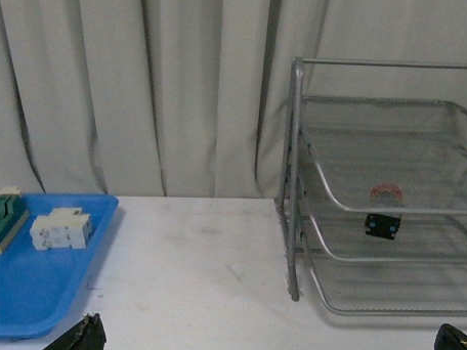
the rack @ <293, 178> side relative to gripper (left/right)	right
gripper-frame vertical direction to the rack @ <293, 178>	down
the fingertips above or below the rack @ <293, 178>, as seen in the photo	below
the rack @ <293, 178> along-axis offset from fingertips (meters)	0.393
